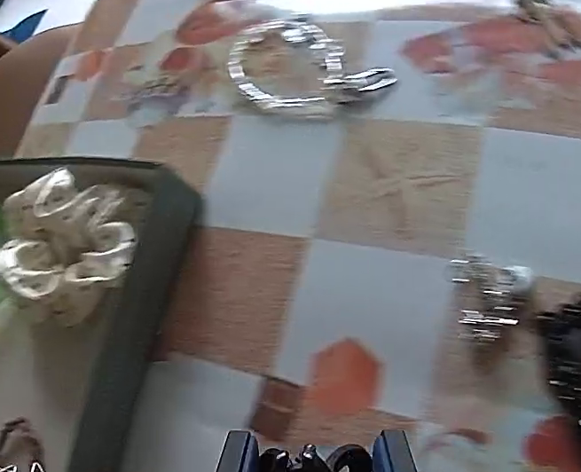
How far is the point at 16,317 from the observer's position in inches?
11.88

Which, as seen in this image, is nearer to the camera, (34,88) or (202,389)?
(202,389)

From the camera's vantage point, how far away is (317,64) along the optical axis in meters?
0.28

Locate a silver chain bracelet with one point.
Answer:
(292, 71)

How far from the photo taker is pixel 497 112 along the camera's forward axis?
8.92 inches

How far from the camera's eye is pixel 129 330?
23.9cm

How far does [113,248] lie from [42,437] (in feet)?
0.37

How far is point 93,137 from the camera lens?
34.0 cm

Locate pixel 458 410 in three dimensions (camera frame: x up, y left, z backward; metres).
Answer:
(-0.063, -0.062, -0.188)

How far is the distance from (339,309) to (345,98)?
0.344ft

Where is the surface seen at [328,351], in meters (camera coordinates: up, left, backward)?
(-0.047, -0.015, -0.218)

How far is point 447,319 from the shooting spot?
0.665 feet

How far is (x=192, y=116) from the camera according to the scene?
0.999 feet

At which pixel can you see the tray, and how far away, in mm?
[123,364], 237 mm

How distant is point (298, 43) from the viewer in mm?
291

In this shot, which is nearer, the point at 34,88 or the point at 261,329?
the point at 261,329

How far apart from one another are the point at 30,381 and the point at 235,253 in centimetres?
14.4

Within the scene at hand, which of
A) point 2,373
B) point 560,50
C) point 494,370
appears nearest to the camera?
point 494,370

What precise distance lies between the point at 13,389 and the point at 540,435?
0.911ft
